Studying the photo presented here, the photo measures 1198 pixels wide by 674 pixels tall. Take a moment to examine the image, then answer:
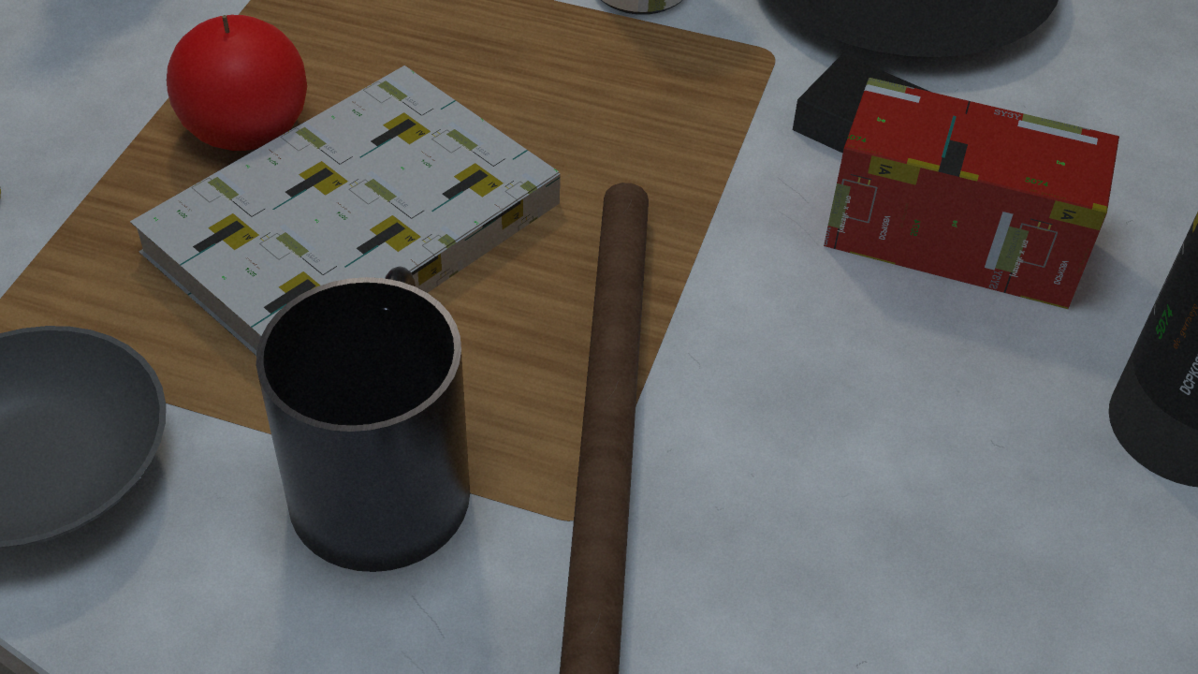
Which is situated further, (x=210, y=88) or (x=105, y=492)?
(x=210, y=88)

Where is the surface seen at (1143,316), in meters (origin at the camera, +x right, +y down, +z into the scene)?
(0.291, -0.011, 0.777)

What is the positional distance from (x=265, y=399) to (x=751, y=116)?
393mm

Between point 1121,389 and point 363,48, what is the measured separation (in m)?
0.494

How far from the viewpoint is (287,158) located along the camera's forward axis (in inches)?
31.63

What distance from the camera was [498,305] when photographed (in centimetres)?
76.7

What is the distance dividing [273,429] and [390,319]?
0.248 ft

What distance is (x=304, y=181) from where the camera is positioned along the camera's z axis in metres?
0.792

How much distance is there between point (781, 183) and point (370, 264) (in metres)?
0.245

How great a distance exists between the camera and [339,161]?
0.803 meters

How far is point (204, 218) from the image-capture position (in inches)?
30.32

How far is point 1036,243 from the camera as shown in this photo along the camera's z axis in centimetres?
75.3

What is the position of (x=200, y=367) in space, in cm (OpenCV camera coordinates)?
(-20.1, 1.5, 73.3)

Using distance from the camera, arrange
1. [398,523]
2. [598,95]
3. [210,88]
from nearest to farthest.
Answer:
[398,523] → [210,88] → [598,95]

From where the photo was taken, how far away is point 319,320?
25.24 inches

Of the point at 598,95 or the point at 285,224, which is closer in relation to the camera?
the point at 285,224

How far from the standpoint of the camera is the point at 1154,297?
78.7 centimetres
